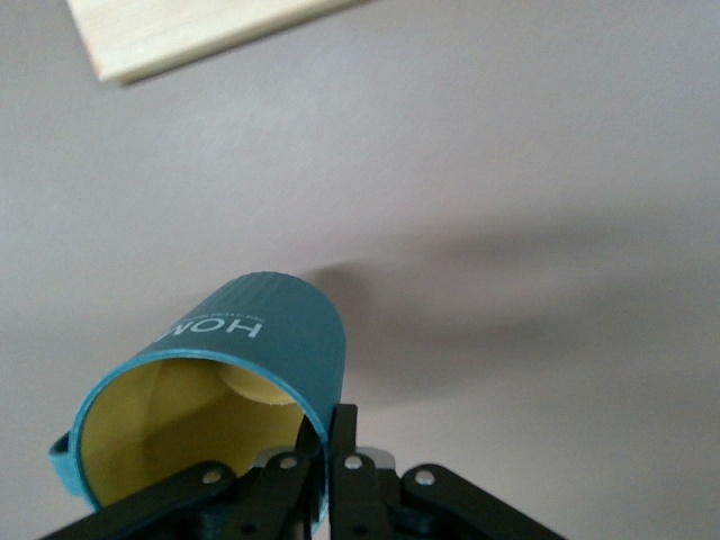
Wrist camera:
Compare the depth of the surface at (x=106, y=377) and the surface at (x=574, y=306); which is closer to the camera?
Answer:
surface at (x=106, y=377)
How far is the surface at (x=257, y=412) from where the picture was taken? Report lengths in cm. Roughly is fine. Just the number.
Answer:
23
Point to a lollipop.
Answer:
Not in the image.
The cup at (x=242, y=348) — depth? Report lengths in cm. Roughly is fine. Just the number.
Answer:
13
